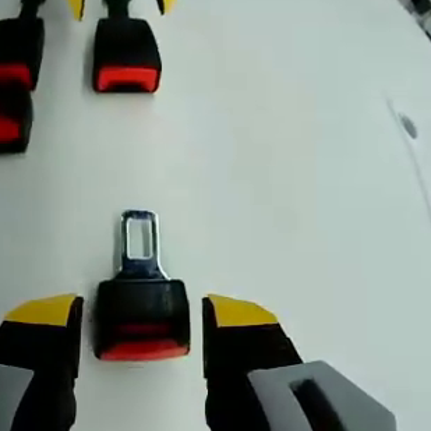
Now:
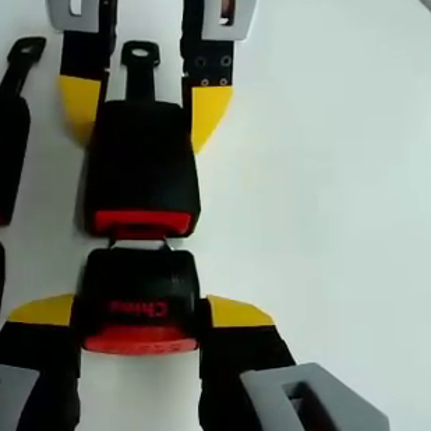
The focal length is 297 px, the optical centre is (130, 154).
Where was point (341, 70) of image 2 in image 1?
[271, 11]
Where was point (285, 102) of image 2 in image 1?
[222, 26]
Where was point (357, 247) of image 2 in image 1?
[282, 115]
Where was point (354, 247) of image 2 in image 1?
[280, 115]
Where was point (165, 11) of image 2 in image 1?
out of view
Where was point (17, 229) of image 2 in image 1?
[39, 94]
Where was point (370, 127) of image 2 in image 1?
[293, 47]
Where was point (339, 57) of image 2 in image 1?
[272, 3]
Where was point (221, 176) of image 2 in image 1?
[175, 63]
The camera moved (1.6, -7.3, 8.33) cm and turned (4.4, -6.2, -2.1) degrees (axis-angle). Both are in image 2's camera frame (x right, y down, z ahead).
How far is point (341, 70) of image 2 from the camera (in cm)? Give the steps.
Match in image 1: (271, 11)
Lens distortion: too large to triangulate
Depth by eye ≈ 23.7 cm
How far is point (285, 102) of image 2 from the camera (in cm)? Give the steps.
Match in image 1: (222, 26)
Lens distortion: too large to triangulate
Depth by eye ≈ 20.6 cm
